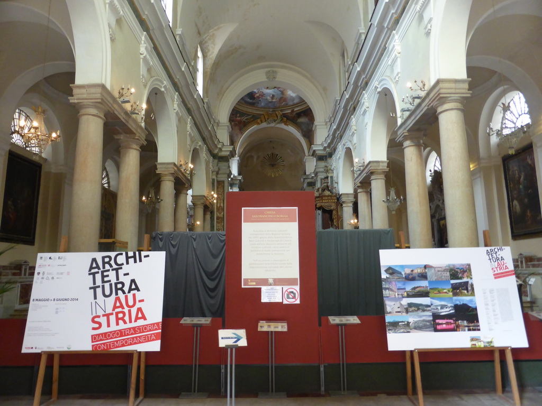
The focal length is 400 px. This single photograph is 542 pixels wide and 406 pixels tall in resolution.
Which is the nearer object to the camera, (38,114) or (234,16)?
(38,114)

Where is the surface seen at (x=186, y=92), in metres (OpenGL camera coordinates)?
(-2.96, 3.87, -13.85)

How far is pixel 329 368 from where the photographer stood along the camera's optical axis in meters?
5.31

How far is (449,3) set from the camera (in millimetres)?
7047

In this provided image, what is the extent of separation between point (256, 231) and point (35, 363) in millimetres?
3353

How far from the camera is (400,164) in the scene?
802 inches

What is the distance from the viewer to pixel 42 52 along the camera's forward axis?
9.49 metres

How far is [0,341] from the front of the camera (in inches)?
206

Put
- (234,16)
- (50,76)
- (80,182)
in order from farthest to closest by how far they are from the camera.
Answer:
(234,16), (50,76), (80,182)

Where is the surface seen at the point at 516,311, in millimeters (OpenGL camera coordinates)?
(2991, -1326, -4844)

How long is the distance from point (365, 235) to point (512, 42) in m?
6.07

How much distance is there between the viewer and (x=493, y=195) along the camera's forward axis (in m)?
12.5

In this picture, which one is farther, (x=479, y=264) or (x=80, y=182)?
(x=80, y=182)

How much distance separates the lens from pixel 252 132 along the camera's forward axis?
30484 mm

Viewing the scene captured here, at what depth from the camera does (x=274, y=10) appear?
1723 cm

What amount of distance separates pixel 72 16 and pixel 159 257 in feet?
16.1

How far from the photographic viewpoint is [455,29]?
7.24 metres

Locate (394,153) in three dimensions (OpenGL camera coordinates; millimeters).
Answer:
(5764, 2308, -18531)

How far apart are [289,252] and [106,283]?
2.30m

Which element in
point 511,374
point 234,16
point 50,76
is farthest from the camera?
point 234,16

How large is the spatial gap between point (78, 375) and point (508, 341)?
17.9 feet

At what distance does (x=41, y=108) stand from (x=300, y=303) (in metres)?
5.76

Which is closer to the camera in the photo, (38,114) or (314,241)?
(314,241)
